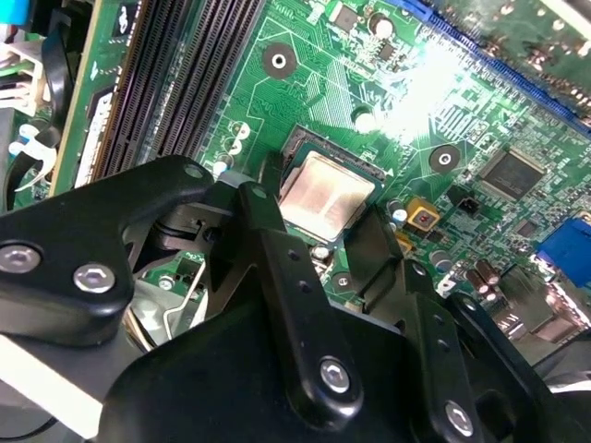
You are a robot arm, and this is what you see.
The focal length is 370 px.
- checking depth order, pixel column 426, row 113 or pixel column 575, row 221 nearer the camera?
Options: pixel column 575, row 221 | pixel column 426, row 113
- pixel column 426, row 113
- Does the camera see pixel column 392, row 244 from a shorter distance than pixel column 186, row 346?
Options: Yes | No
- No
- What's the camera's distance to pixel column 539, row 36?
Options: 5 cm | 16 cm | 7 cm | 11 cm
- 7 cm
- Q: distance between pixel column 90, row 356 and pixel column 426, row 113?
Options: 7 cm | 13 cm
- 13 cm
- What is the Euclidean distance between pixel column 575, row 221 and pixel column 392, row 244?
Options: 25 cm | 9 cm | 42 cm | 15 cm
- 9 cm
